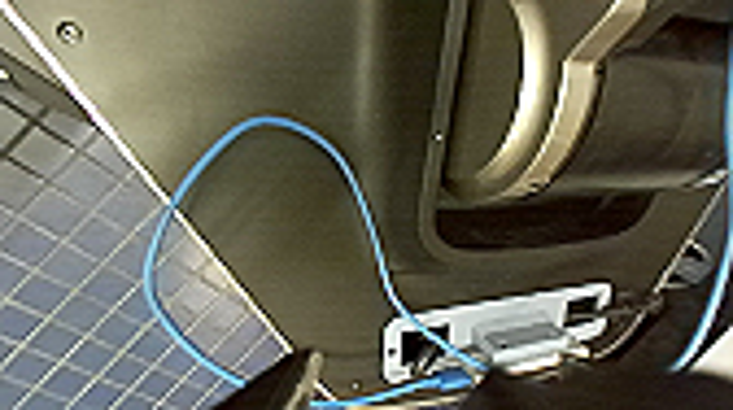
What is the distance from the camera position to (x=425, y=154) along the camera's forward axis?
0.219m

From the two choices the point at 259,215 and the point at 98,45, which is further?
the point at 259,215

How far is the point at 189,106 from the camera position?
0.198 meters

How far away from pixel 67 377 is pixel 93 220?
9.83 inches

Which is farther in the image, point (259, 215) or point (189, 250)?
point (189, 250)

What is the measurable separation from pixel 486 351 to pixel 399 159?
165mm

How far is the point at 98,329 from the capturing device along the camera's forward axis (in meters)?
0.551

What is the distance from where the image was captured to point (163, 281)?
558 mm

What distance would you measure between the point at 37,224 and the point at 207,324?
0.856 ft

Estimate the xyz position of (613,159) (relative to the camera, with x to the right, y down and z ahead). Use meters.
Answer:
(0.123, -0.028, 0.191)

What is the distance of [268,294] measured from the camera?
0.778 feet

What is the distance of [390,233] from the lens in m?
0.252

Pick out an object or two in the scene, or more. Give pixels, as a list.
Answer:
- blue cable (364, 207)

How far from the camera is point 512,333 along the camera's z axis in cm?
30.8

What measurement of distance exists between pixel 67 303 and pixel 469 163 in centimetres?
57.0

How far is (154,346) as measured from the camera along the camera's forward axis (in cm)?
59.3

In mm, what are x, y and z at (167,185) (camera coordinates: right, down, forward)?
(-100, -16, 201)

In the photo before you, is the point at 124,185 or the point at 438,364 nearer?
the point at 438,364
